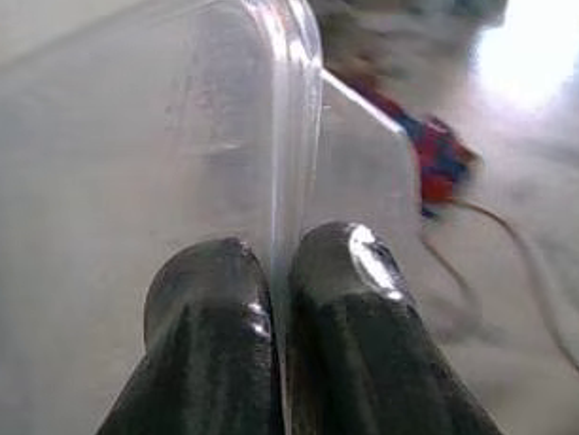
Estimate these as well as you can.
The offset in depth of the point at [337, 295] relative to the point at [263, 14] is -3 cm.
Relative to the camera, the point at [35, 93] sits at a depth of 15 cm.
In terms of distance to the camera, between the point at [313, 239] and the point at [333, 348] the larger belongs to the point at [313, 239].
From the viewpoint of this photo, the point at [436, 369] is 7 cm away.
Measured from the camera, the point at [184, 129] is 13 cm away.
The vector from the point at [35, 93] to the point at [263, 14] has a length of 6 cm.
